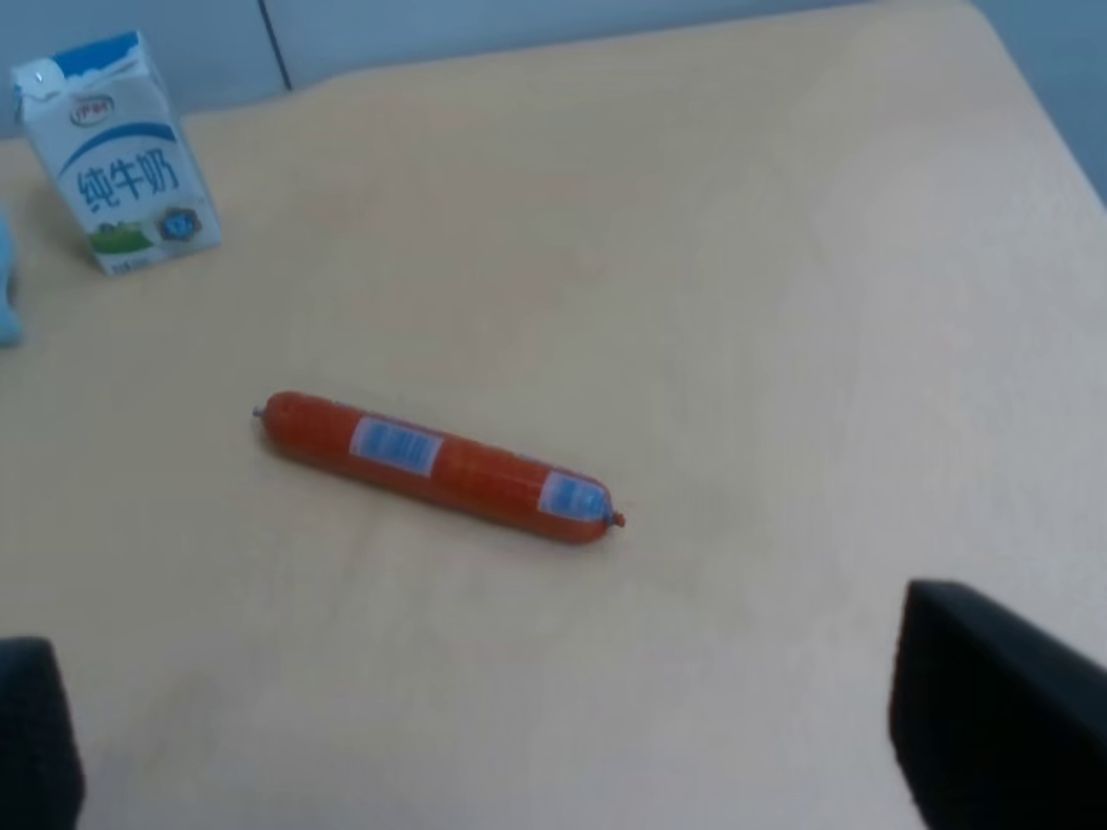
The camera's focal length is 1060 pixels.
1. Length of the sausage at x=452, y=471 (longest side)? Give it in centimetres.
17.0 centimetres.
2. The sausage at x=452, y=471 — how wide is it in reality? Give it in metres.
0.028 metres.
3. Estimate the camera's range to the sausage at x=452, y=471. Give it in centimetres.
42.8 centimetres.
